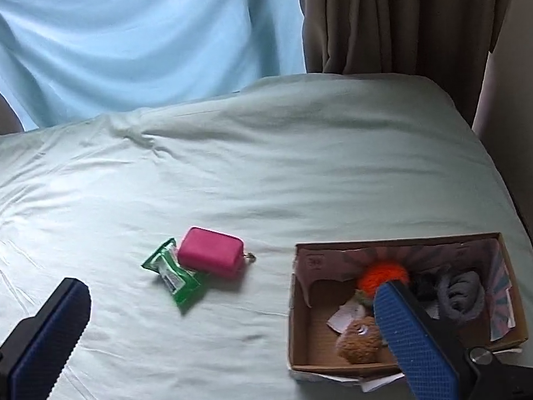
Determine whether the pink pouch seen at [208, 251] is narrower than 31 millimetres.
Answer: No.
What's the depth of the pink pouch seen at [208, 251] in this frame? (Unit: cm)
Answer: 53.4 centimetres.
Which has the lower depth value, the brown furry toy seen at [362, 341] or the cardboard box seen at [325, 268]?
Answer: The brown furry toy.
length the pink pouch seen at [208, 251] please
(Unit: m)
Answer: 0.107 metres.
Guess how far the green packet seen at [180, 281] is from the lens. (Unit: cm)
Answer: 52.6 centimetres.
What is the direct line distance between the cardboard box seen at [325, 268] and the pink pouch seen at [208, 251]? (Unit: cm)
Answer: 18.7 centimetres.
